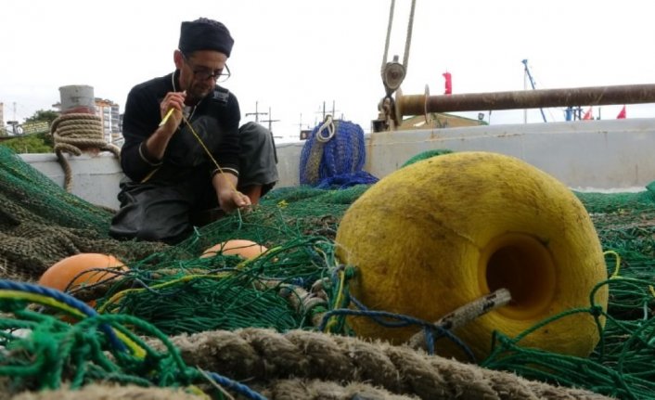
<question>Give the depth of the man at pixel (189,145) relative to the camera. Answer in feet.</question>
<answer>about 14.2 feet</answer>
